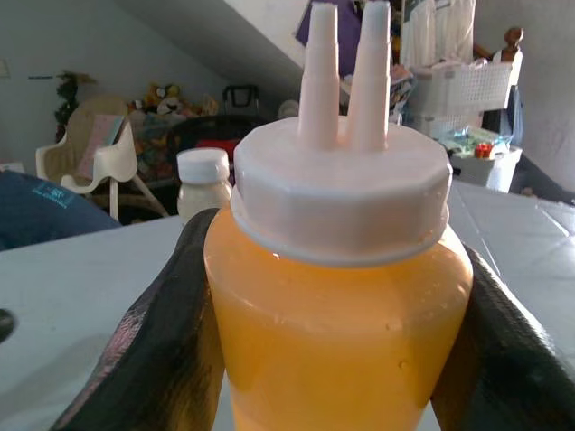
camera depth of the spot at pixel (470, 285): 6.4 cm
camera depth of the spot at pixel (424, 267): 6.1 cm
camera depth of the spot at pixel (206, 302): 6.1 cm
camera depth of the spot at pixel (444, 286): 6.0 cm
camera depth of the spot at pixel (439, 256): 6.3 cm
